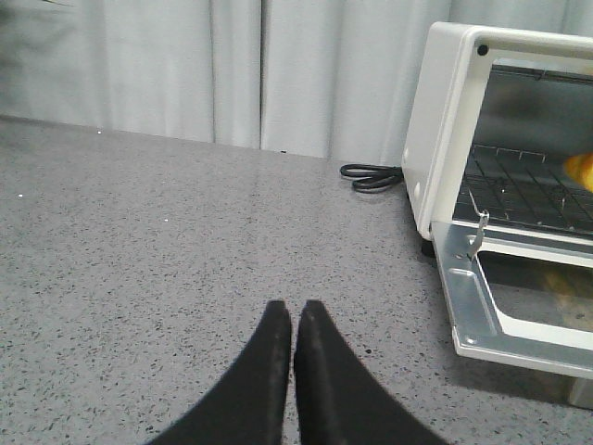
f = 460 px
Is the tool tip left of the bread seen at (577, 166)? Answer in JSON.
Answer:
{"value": true}
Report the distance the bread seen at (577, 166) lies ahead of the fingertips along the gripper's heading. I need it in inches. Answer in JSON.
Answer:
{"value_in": 12.3}
